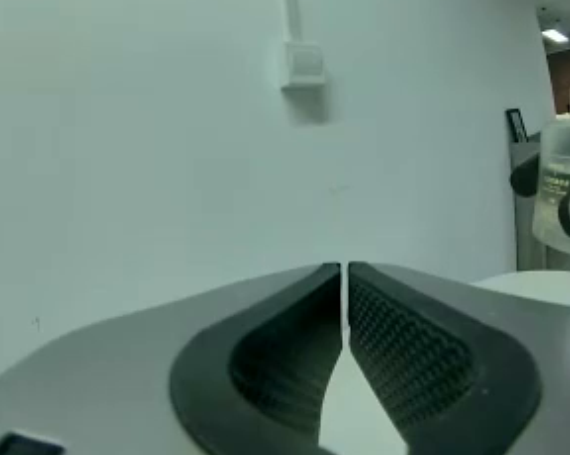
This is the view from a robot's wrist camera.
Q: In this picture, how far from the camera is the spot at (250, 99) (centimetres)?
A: 49.6 cm
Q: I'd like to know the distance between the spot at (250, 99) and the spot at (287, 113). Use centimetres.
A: 7.9 cm
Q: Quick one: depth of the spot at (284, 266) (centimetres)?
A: 58.9 cm
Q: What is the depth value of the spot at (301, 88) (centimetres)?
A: 52.8 cm
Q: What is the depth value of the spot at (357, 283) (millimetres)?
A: 112 mm
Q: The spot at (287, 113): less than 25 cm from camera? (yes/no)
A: No
